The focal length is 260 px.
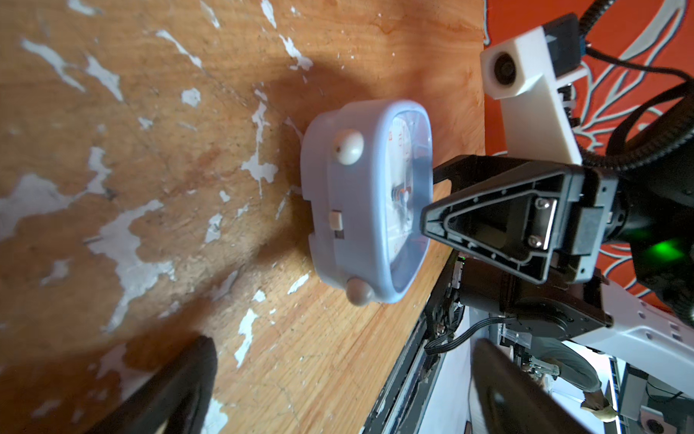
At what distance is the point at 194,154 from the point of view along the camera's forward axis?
0.293 ft

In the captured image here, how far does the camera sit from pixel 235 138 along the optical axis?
0.100 metres

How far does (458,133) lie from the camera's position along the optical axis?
347 millimetres

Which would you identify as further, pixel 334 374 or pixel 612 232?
pixel 612 232

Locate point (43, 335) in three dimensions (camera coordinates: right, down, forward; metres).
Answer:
(-0.076, 0.028, 0.066)

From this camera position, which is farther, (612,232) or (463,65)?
(463,65)

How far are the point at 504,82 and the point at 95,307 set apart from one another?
0.232 meters

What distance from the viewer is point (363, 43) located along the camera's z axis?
0.529ft

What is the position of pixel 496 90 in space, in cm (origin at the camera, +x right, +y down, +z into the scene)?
(10.7, -8.5, 17.9)

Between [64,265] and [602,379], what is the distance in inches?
20.34

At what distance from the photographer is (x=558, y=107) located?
16.0cm

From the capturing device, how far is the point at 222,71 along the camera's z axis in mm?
94

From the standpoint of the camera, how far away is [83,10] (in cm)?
6.5

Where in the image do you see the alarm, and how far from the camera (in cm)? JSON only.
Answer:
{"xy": [359, 205], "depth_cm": 10.1}

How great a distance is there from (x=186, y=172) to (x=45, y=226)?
3.5cm

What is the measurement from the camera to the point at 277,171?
0.118 metres

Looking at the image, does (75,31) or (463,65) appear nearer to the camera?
(75,31)

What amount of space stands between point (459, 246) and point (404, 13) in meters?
0.176
